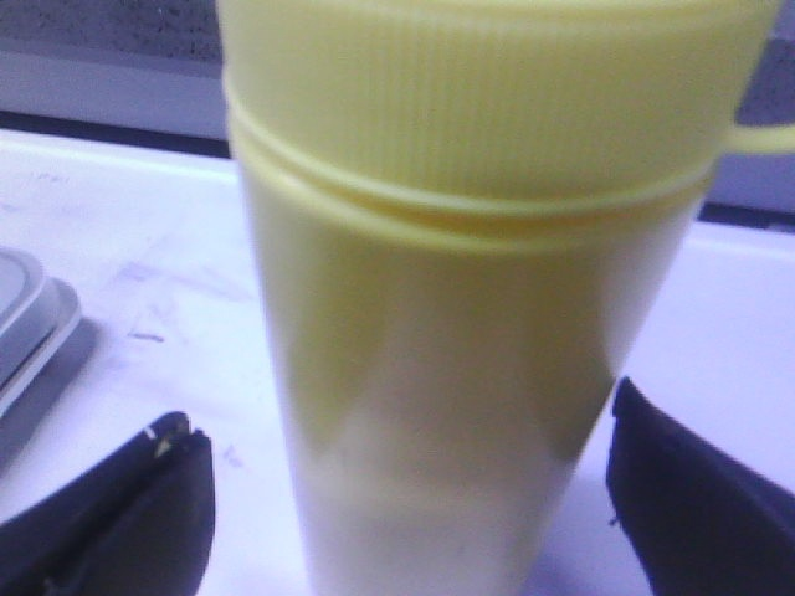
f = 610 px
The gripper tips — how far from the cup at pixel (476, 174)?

6 centimetres

